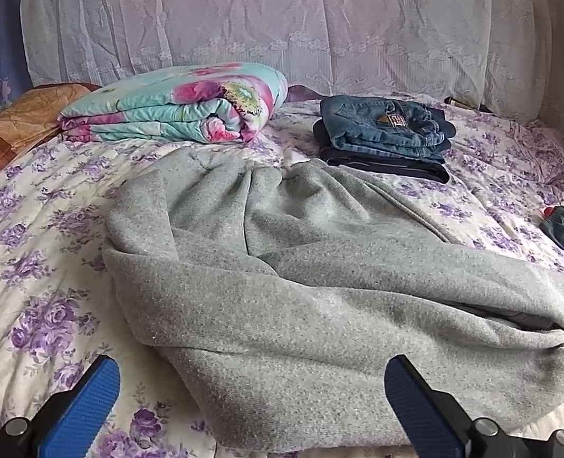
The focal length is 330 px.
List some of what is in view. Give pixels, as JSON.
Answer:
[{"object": "folded floral quilt", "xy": [180, 105]}]

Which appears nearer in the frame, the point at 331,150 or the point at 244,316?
the point at 244,316

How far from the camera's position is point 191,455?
0.146 meters

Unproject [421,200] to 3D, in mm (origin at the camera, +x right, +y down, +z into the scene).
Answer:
(209, -46, 456)

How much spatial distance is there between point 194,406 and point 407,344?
141 millimetres

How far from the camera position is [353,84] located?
86.7 centimetres

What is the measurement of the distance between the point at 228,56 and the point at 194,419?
36.88 inches

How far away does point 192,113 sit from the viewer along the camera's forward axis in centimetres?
57.9

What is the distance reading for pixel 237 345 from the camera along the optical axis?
0.555 ft

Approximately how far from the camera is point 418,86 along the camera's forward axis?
2.669 feet

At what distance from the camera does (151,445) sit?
14.4cm

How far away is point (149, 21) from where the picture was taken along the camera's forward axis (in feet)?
2.558

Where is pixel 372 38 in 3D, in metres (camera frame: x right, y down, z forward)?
(0.268, -0.551, 0.791)

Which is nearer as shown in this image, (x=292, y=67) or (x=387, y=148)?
(x=387, y=148)

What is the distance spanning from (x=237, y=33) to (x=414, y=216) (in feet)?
2.516

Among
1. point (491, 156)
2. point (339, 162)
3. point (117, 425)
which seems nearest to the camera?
point (117, 425)

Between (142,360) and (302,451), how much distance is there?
12.4 centimetres

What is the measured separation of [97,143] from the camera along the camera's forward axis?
606 mm
